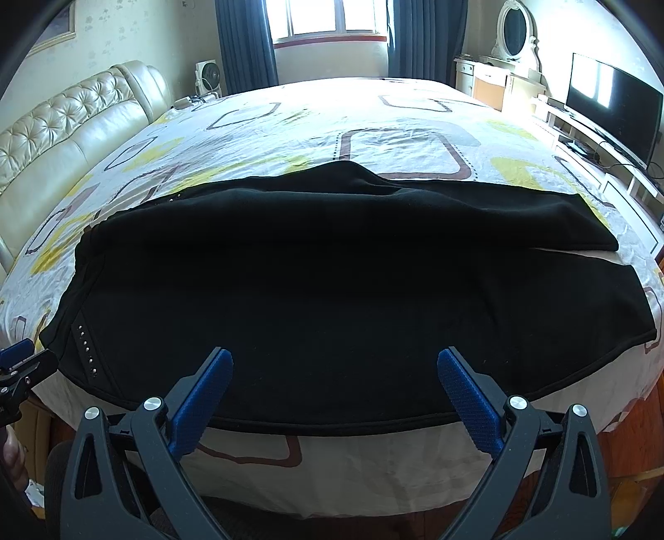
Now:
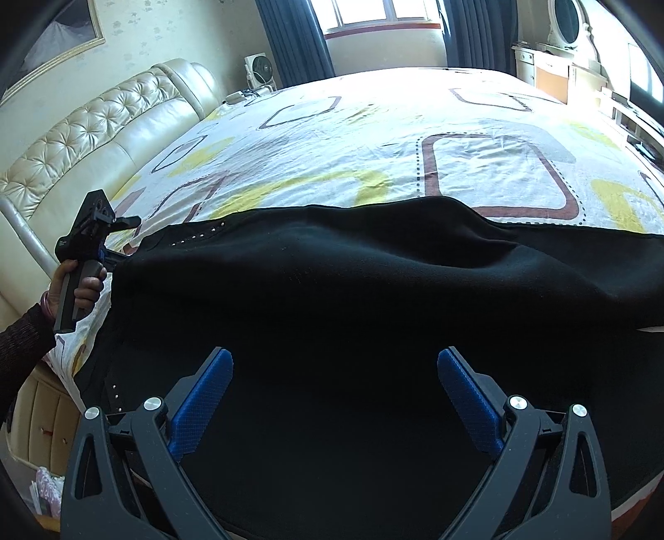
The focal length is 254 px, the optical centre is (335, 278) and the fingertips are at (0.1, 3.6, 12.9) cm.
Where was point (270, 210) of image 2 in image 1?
[217, 183]
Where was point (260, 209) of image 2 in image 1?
[209, 183]
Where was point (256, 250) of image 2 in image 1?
[211, 197]
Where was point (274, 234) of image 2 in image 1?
[221, 190]
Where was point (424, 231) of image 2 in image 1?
[329, 183]
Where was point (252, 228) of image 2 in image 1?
[204, 193]
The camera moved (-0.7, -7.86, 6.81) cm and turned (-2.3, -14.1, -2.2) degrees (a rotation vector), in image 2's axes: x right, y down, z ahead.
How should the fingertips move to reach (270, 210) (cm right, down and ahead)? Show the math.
Same point in image 1: (217, 183)
Lens distortion: too large to triangulate
Estimated depth ≈ 27.7 cm
Right of the camera ≈ -7.4 cm
Down from the camera ≈ -7.7 cm
From the fingertips = (right, down, depth) - fingertips = (-7.4, -7.7, 27.7) - (0.1, 3.6, 12.9) = (-7.5, -11.3, 14.8) cm
If I closed now, would that point be between the fingertips? no
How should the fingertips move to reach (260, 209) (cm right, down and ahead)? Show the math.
Same point in image 1: (209, 183)
Lens distortion: too large to triangulate
Estimated depth ≈ 28.5 cm
Right of the camera ≈ -8.9 cm
Down from the camera ≈ -8.1 cm
From the fingertips = (right, down, depth) - fingertips = (-8.9, -8.1, 28.5) - (0.1, 3.6, 12.9) = (-9.0, -11.7, 15.6) cm
If I closed now, would that point be between the fingertips? no
